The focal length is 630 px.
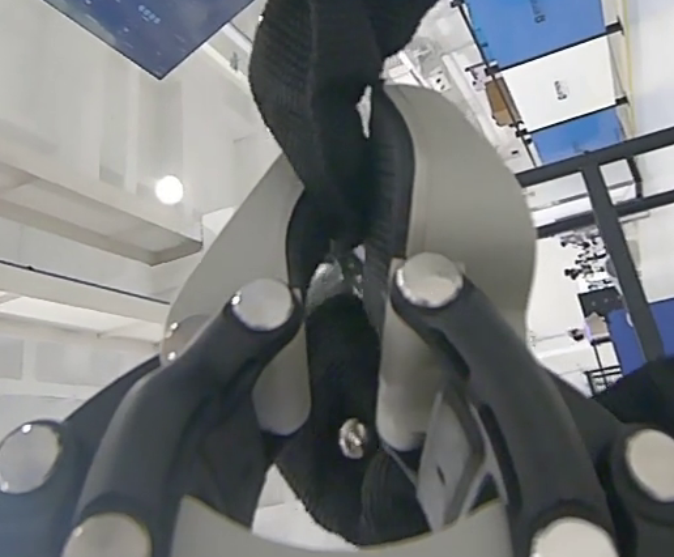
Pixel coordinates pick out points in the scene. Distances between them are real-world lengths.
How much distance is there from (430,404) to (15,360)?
4.850m

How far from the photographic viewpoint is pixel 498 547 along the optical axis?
0.220 ft

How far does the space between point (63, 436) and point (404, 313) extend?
1.77 inches

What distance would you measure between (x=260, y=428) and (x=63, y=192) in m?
4.519

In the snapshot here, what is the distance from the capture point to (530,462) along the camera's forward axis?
71mm

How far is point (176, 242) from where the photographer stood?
5.077m

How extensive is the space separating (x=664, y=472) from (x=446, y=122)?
5.6 cm

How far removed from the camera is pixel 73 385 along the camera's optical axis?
15.148 feet

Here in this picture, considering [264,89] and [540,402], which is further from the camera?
[264,89]

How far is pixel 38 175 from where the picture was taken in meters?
3.943

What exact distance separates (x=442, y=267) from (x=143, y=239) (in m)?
5.050

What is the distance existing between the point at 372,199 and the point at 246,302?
3.0cm

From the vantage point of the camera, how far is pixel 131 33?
3.519 meters

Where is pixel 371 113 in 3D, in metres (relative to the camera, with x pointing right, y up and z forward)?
(0.005, 0.028, 0.104)

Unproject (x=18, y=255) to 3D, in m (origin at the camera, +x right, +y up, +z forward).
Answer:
(-2.141, 0.149, 4.256)

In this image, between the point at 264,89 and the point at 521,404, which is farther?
the point at 264,89

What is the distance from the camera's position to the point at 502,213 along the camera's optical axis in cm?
9.5

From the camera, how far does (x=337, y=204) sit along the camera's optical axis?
4.20 inches

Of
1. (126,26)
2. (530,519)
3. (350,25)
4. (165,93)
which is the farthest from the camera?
(165,93)

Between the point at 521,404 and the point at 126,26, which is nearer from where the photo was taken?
the point at 521,404

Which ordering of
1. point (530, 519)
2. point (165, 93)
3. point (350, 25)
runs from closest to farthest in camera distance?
point (530, 519), point (350, 25), point (165, 93)

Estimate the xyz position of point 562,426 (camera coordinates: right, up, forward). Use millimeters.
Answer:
(25, -17, 74)

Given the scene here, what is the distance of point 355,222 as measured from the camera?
109 mm
